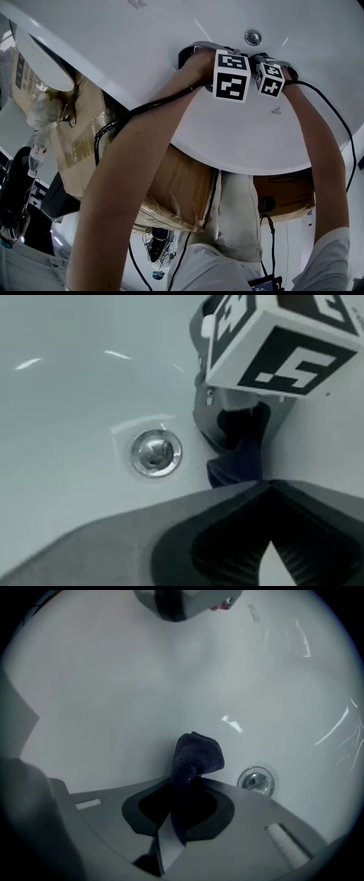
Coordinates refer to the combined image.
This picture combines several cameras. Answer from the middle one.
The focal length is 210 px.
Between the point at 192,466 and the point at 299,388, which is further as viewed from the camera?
the point at 192,466

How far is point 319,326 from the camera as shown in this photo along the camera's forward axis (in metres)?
0.066

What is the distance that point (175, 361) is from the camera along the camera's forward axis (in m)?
0.288

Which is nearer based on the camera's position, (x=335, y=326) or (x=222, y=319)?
(x=335, y=326)

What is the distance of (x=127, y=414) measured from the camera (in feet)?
1.012

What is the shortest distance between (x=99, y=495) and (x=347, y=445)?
1.028 ft

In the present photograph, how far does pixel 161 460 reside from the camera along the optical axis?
0.992 feet

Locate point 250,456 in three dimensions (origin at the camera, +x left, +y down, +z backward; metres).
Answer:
(-0.066, 0.018, -0.207)

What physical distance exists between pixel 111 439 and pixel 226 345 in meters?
0.248

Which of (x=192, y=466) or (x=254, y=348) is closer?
(x=254, y=348)

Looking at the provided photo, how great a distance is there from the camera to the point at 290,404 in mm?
172

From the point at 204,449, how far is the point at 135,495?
4.33 inches

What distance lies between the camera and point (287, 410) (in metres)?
0.178

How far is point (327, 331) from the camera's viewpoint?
6.6 cm

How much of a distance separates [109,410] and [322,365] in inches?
11.09

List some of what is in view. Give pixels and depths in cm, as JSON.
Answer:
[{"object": "cloth", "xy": [231, 468], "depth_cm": 20.5}]

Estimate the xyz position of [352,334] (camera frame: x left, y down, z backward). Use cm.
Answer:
(-7.9, -4.9, -6.7)

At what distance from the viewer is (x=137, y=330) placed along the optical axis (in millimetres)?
280
